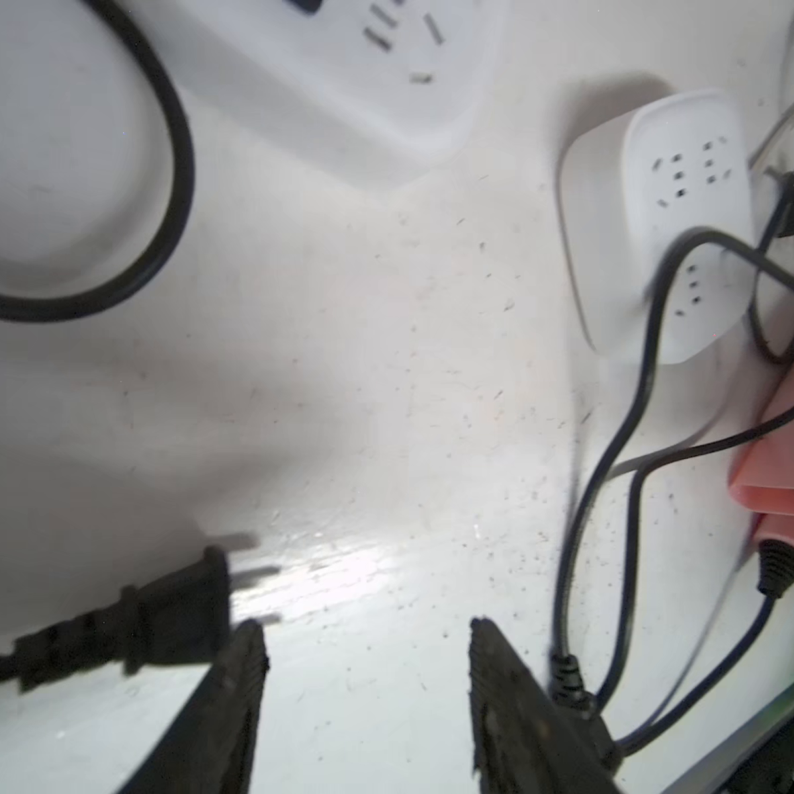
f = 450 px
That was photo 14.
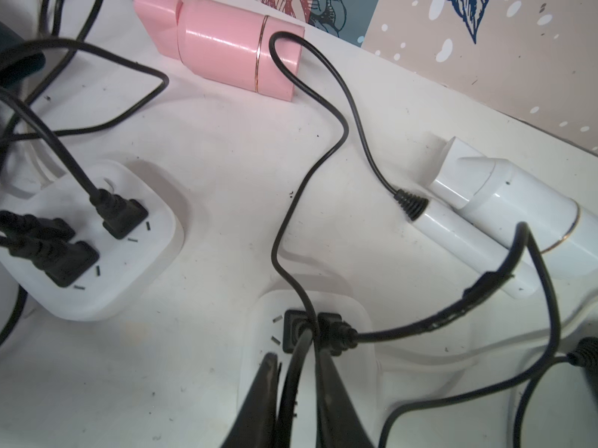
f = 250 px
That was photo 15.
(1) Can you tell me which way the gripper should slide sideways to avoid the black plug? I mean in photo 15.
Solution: right
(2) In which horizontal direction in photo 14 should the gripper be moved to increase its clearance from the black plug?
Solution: right
